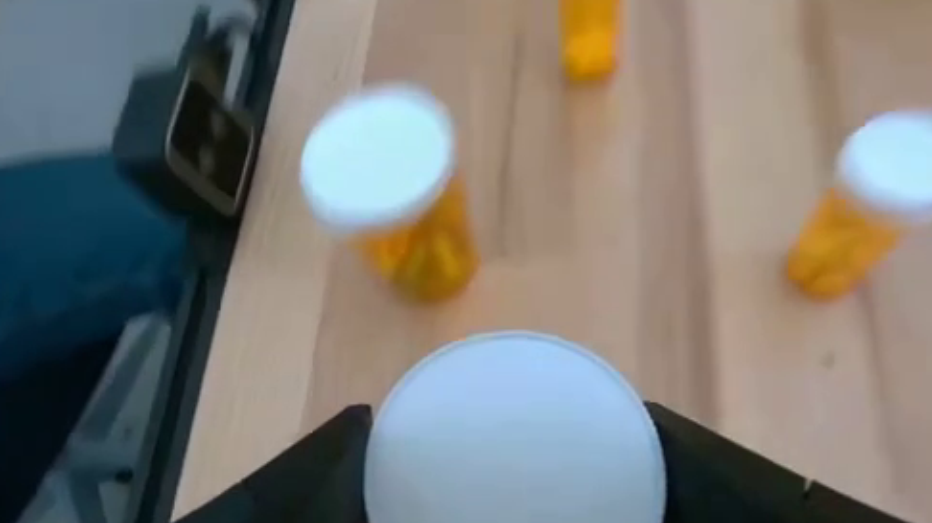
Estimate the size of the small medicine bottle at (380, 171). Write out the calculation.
True size: about 6.9 cm
Edge pixels: (365, 91), (404, 294)
Size in pixels = sqrt((404 - 365)^2 + (294 - 91)^2) = 207 px
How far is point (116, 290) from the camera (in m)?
0.579
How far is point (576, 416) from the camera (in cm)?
9.3
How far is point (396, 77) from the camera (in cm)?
27.4
